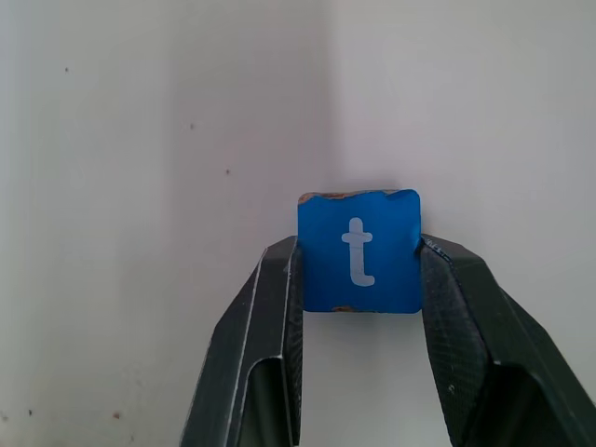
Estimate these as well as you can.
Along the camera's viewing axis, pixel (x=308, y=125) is 0.104 m out.
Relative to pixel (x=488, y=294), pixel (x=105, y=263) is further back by 0.042 m.
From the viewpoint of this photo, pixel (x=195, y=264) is 0.106 m away.
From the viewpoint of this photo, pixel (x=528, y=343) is 0.061 m away.
